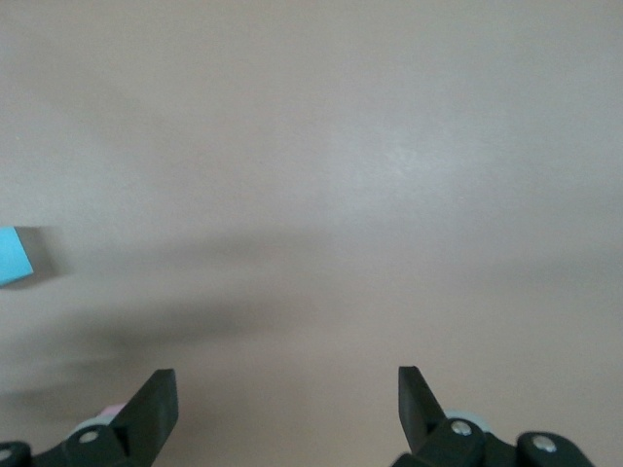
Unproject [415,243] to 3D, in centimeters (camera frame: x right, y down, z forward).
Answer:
(12.2, 1.0, 45.5)

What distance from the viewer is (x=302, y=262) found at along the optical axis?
45.8cm

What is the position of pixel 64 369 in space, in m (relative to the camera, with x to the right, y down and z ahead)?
(-0.316, 0.170, 0.473)

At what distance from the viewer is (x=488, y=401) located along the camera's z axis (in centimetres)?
47.4

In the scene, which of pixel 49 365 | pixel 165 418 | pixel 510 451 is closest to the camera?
pixel 510 451

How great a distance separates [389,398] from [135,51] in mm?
520

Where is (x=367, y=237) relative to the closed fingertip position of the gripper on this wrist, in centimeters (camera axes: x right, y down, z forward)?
(7.5, -5.6, 29.1)

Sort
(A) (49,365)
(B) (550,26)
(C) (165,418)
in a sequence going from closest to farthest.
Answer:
(C) (165,418) < (B) (550,26) < (A) (49,365)

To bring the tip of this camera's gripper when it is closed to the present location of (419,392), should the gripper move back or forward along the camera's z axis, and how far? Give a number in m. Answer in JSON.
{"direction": "back", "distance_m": 0.038}

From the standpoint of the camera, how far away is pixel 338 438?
0.480m

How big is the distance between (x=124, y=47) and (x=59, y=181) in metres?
0.177

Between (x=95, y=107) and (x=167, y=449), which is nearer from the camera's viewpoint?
(x=95, y=107)

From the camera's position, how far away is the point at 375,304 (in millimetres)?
463

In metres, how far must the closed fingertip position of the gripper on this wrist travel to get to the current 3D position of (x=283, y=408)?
0.352

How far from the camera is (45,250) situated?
1.502ft

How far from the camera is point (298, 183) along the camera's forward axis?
0.449 metres

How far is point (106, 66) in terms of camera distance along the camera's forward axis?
0.436 meters

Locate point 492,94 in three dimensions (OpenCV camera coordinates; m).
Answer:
(0.209, -0.164, 0.438)

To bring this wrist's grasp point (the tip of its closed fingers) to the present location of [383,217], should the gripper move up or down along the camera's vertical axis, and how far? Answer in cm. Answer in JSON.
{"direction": "up", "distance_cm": 8.1}

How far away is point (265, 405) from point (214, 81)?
40.1cm

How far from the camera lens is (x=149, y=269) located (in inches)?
18.11

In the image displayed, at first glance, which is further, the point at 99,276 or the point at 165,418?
the point at 99,276

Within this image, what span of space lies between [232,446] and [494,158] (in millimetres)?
485

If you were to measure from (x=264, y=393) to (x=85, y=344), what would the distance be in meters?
0.234

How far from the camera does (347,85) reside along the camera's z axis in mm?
438

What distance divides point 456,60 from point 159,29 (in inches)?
13.63
